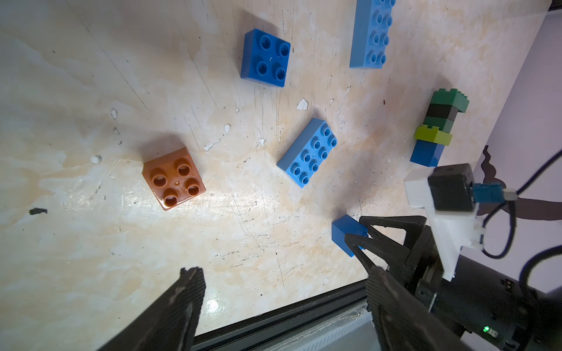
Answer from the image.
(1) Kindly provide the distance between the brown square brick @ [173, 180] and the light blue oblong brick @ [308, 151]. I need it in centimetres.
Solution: Roughly 12.1 cm.
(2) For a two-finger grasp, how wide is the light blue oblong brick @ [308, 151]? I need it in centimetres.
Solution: Somewhere near 3.6 cm.
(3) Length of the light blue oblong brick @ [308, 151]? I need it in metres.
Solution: I make the light blue oblong brick @ [308, 151] about 0.062 m.
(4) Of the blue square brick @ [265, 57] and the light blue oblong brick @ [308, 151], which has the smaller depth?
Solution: That would be the blue square brick.
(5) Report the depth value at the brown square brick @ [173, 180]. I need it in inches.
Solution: Roughly 5.5 in.
